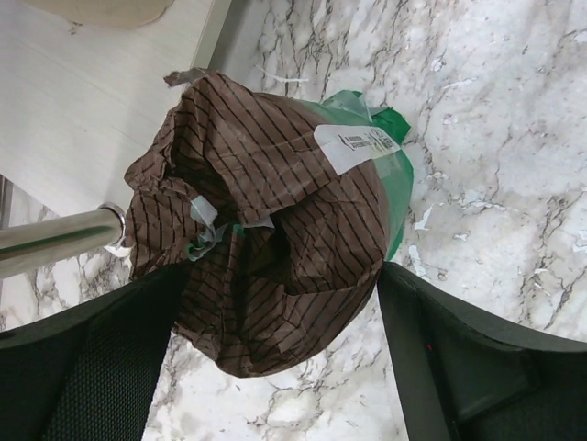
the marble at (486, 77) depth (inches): 8.3
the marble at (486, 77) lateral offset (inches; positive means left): -4.8
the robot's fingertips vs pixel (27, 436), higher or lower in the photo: higher
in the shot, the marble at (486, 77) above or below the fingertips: above
